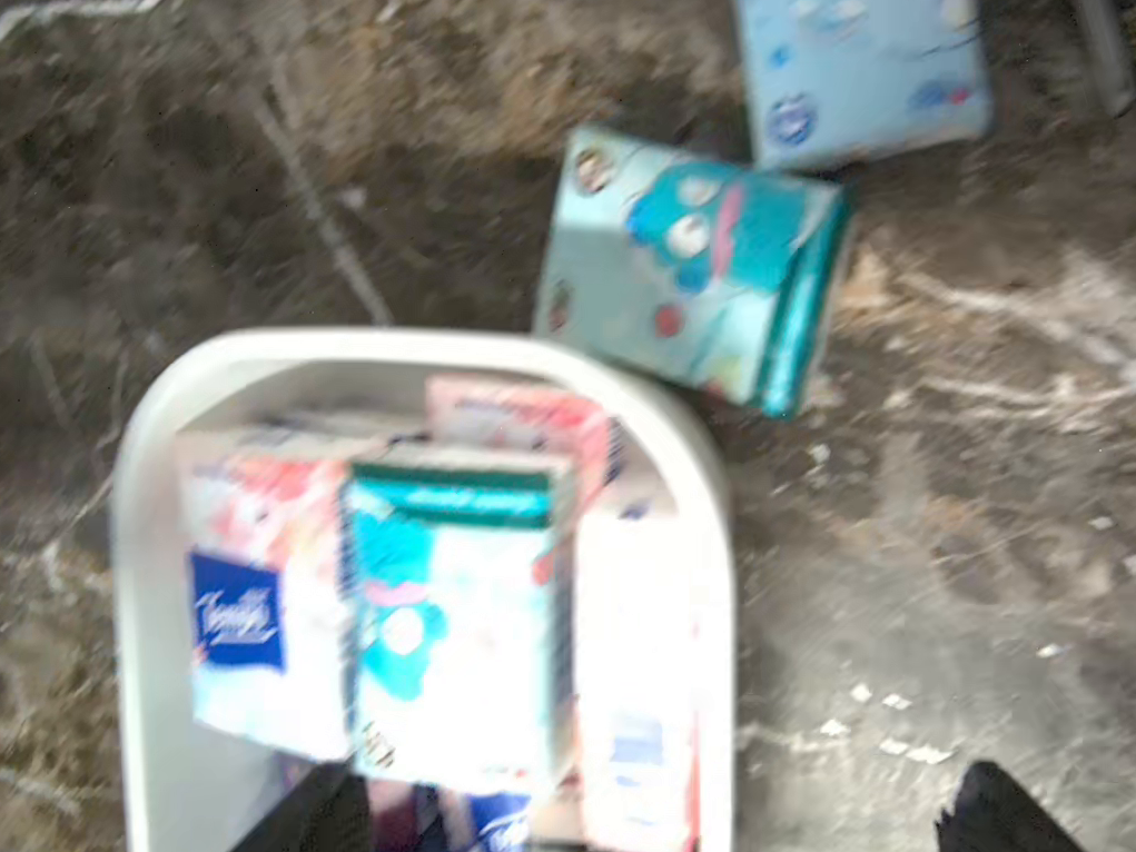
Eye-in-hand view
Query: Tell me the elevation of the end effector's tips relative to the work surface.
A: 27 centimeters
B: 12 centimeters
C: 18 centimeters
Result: B
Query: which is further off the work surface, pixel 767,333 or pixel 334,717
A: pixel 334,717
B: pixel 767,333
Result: A
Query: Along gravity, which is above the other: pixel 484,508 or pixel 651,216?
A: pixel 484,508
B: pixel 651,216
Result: A
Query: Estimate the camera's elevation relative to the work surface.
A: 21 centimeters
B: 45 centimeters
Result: A
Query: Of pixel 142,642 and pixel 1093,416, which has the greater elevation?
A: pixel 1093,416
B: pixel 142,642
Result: B
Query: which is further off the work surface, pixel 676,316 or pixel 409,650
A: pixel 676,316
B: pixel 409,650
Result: B
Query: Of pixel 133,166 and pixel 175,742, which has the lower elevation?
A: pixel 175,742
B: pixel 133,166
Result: B
